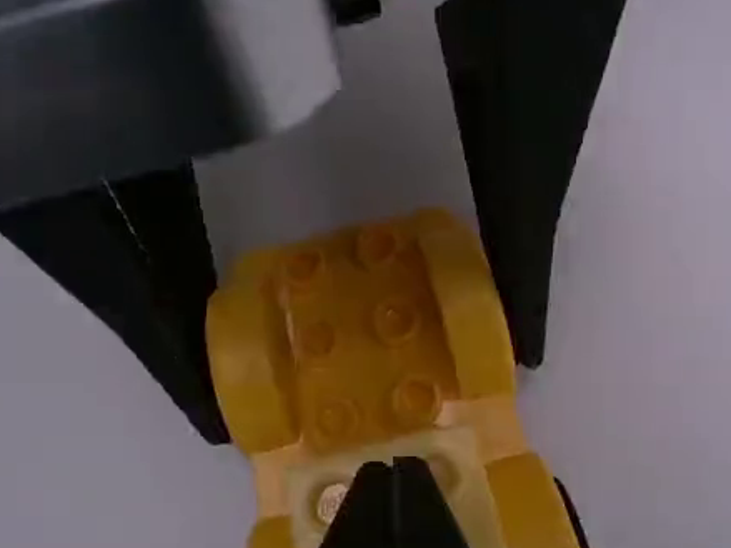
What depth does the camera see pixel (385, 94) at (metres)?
0.166 metres
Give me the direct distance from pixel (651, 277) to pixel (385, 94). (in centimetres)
7.8 centimetres
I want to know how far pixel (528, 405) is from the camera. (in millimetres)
136 millimetres
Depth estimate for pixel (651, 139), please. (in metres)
0.151 metres
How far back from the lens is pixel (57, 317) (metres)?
0.158 metres
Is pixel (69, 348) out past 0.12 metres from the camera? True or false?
True
